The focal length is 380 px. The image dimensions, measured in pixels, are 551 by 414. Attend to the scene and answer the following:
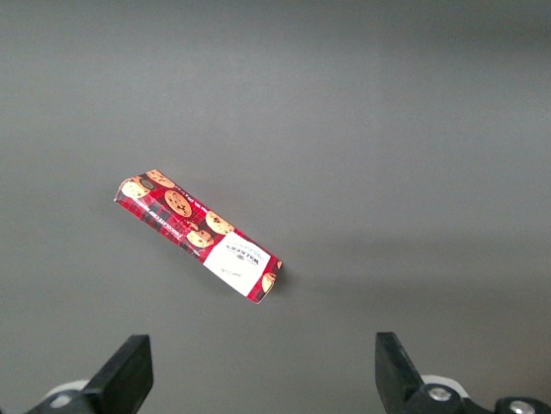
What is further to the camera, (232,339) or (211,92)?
(232,339)

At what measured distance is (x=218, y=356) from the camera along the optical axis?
59.2cm

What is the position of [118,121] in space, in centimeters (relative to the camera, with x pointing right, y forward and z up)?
(-21.9, 54.3, 11.9)

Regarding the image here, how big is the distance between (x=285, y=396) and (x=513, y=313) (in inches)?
14.76

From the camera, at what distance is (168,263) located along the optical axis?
571 millimetres

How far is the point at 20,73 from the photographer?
1.769 feet

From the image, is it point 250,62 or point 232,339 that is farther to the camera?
point 232,339

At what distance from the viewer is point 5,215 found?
0.567 meters

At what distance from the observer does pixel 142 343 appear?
0.431 ft

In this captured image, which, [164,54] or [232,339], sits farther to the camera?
[232,339]

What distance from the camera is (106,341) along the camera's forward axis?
60.2cm

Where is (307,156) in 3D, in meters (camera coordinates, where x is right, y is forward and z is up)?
(0.045, 0.540, 0.070)

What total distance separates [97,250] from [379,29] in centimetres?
50.4

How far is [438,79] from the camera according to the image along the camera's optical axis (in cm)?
51.7

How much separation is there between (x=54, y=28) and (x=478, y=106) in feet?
1.924

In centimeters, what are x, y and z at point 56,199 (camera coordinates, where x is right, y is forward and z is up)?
(-31.5, 56.1, 1.1)

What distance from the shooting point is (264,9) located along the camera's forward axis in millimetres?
513

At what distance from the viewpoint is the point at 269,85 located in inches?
20.77

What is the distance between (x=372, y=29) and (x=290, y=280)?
0.368 m

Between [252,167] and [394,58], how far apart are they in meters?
0.243

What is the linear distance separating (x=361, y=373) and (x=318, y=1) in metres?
0.550
